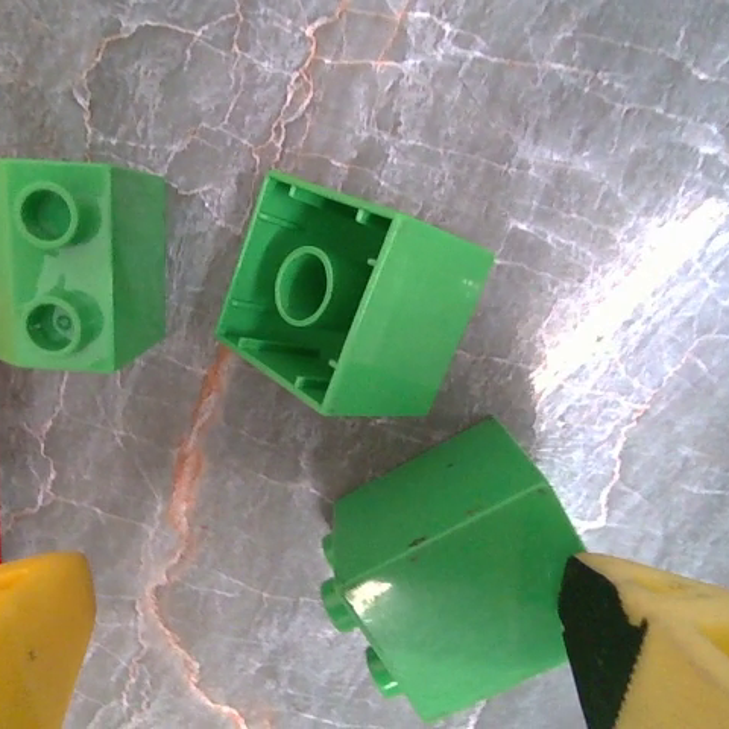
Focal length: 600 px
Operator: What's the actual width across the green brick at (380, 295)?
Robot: About 4.1 cm across.
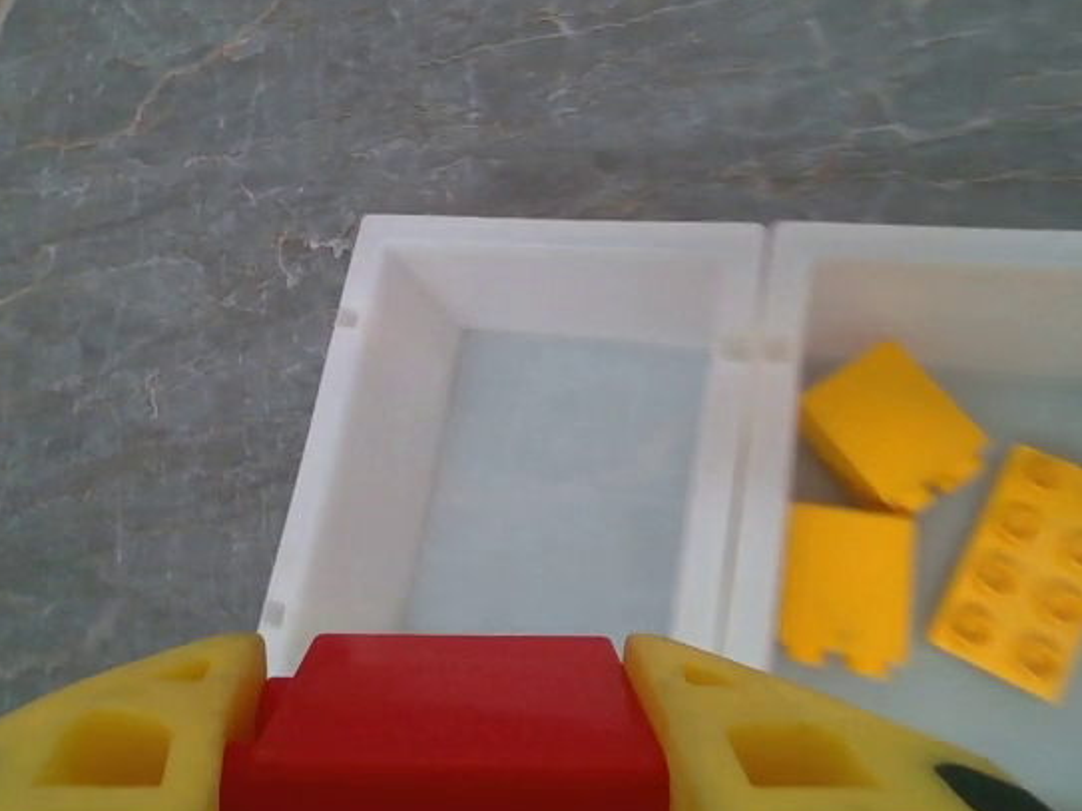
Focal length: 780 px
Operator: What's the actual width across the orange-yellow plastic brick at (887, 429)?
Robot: About 4.3 cm across.
